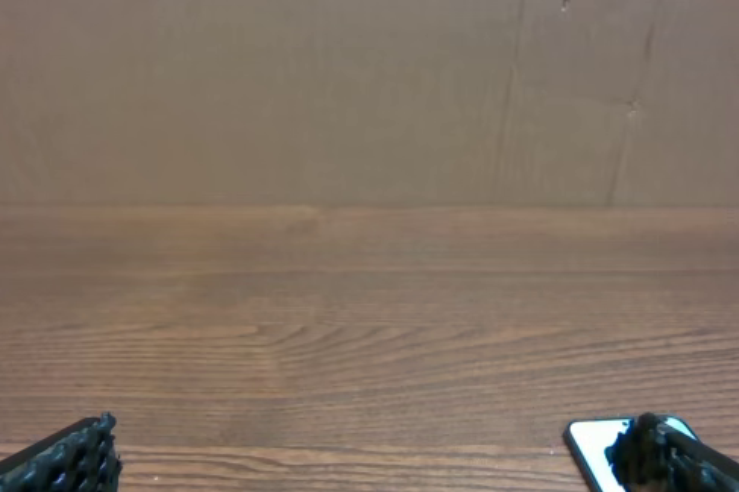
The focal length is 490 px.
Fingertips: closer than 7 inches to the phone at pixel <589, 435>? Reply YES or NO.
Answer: NO
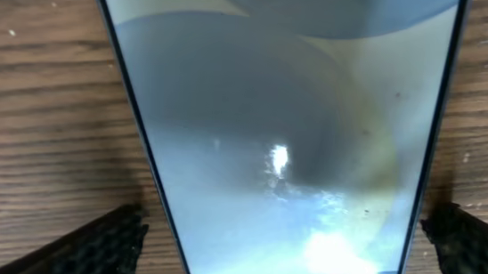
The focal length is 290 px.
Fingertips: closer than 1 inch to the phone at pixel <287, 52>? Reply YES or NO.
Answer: NO
